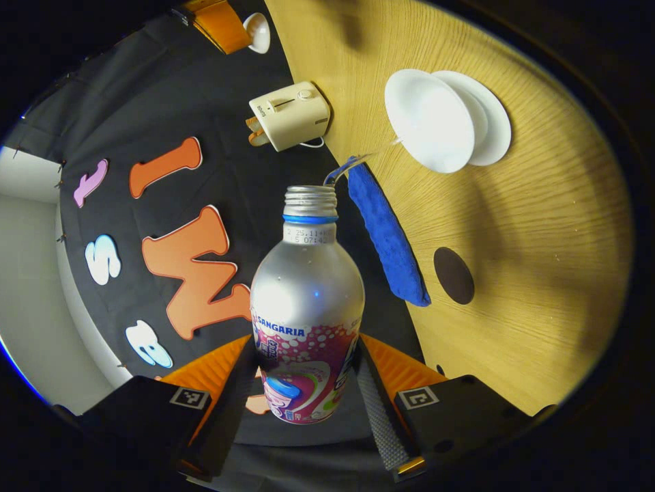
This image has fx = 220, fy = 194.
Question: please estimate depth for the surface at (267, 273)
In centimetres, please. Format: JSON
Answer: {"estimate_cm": 10.0}

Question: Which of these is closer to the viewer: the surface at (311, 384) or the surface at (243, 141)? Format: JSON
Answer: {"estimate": "surface at (311, 384)"}

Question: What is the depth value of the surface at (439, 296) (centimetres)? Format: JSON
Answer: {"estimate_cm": 34.8}

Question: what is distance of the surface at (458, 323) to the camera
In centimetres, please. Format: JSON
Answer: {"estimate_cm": 30.5}

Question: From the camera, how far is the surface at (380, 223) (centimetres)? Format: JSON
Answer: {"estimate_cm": 42.8}

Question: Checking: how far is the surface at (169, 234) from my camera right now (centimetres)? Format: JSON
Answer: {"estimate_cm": 51.0}

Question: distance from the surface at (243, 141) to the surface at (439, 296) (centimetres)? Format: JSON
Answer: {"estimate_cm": 61.4}

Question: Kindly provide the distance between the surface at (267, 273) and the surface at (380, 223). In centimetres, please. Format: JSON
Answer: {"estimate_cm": 36.1}

